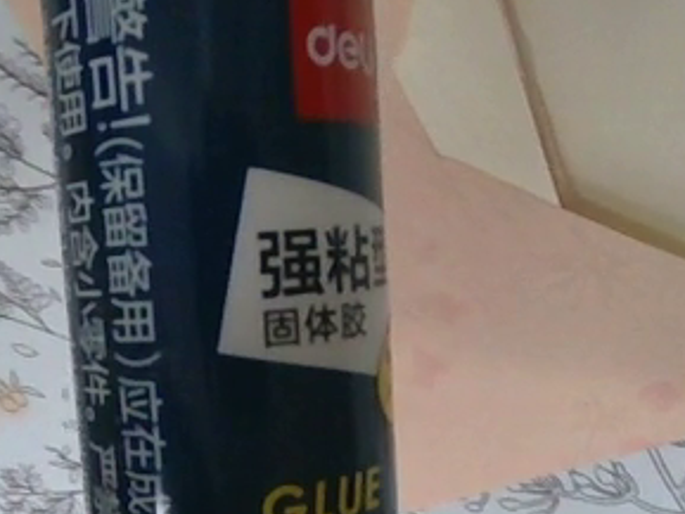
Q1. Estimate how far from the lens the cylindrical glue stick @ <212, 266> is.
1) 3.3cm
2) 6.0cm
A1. 2

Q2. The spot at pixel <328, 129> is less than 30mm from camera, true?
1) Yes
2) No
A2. 2

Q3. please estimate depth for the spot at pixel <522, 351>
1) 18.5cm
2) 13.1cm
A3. 1

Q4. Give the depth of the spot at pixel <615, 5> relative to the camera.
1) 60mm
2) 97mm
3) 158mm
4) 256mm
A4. 3

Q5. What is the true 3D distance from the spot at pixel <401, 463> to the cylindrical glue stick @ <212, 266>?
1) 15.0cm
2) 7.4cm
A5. 1

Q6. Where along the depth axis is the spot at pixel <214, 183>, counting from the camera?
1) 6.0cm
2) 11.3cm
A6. 1

